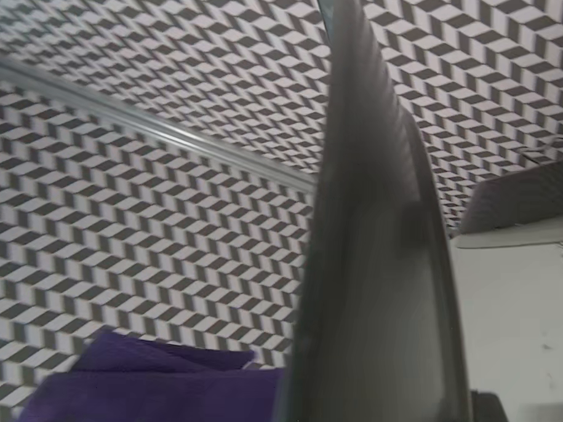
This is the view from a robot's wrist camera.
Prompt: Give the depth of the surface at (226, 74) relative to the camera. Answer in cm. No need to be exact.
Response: roughly 68 centimetres

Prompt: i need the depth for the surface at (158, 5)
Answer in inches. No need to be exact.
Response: roughly 24 inches

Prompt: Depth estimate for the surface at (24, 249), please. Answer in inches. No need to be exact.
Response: roughly 31 inches

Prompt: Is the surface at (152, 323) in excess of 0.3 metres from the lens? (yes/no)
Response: yes

